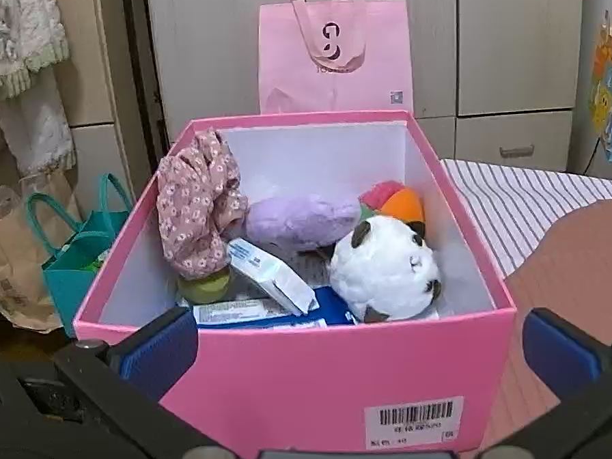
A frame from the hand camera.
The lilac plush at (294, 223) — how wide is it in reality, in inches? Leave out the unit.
1.5
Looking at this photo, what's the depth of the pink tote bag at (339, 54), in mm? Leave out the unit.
1012
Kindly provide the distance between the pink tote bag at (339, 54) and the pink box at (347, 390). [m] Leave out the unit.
0.876
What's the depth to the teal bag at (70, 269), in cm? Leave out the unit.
91.9
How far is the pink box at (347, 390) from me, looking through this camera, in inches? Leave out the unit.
8.7
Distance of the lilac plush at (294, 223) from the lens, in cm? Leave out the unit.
35.0
